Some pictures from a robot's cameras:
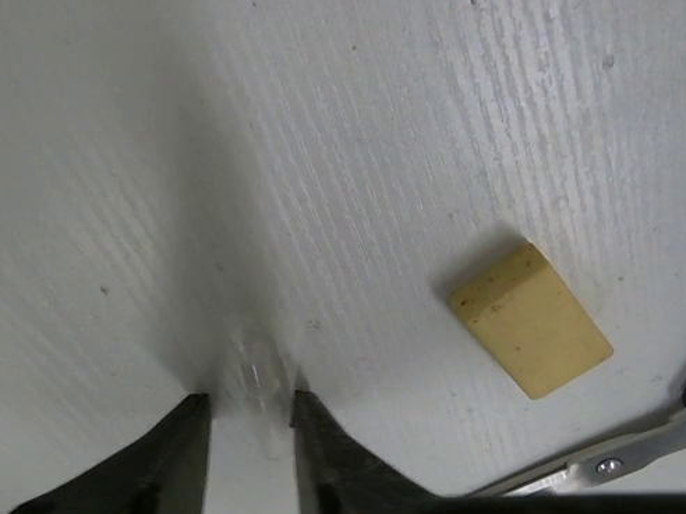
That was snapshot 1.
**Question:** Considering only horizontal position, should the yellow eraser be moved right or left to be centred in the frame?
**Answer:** Left

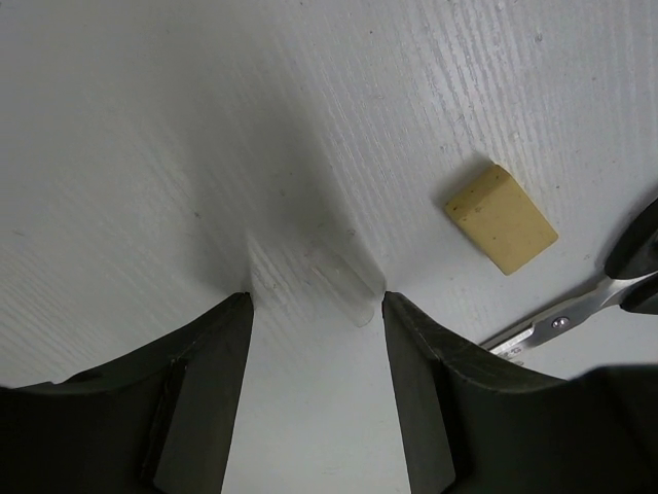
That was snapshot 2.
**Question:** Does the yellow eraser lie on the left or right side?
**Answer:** Right

